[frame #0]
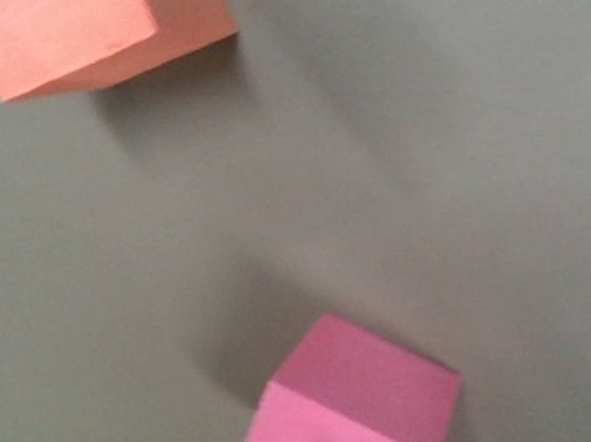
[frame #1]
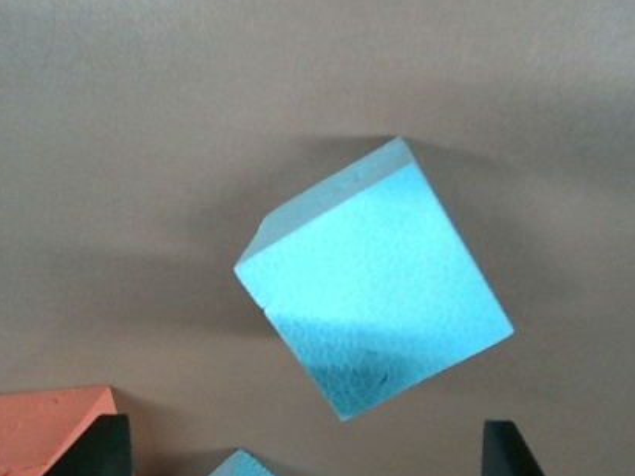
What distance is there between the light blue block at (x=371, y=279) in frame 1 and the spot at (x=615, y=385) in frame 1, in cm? 14.0
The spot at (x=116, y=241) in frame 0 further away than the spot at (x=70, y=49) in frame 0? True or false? true
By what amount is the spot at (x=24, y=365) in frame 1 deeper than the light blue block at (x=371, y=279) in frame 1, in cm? 8.9
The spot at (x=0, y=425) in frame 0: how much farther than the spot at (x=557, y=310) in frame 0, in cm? 10.1
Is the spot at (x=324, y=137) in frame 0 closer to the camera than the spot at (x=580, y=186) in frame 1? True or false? false
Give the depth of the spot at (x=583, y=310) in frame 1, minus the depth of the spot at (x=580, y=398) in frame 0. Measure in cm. -3.7
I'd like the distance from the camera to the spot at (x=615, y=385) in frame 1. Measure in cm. 24.1
